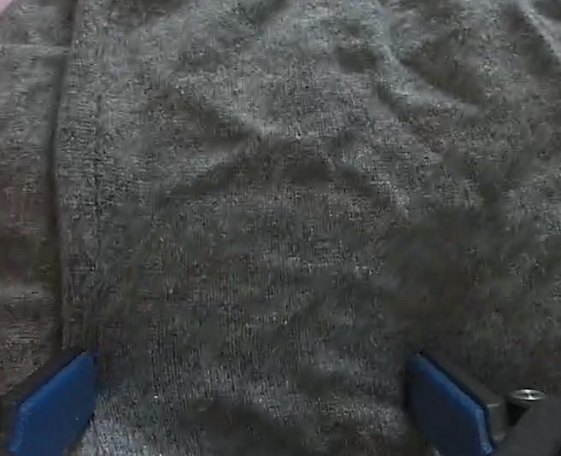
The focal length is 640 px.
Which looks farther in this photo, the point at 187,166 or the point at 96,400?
the point at 187,166

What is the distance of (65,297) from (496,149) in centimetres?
12.2

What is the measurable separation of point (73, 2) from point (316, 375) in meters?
0.153

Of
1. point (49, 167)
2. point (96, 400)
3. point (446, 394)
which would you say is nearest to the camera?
point (446, 394)

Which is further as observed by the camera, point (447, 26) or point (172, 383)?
point (447, 26)

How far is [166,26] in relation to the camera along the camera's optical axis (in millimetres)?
194

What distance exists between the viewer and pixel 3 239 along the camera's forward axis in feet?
0.518

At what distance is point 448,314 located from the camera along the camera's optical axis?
0.156m

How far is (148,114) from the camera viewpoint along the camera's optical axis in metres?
0.178

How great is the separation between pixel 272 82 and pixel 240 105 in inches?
0.47

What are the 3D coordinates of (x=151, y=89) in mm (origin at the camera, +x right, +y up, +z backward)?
(-38, 41, -182)

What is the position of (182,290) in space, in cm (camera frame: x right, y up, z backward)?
(-2.5, -1.6, -15.9)

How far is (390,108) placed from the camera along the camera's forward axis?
176 millimetres

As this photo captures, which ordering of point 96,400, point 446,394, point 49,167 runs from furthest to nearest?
point 49,167 > point 96,400 > point 446,394

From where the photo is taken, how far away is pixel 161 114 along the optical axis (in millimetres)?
178

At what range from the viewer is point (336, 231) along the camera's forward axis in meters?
0.164

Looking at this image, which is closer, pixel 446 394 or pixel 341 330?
pixel 446 394

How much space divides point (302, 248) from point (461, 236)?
42mm

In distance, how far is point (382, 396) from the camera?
0.499ft

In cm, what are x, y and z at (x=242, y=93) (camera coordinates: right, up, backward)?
(-1.1, 3.8, -17.9)

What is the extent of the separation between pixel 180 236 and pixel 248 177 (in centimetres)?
2.4

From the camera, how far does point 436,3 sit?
190mm

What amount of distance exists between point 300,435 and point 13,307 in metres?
0.080
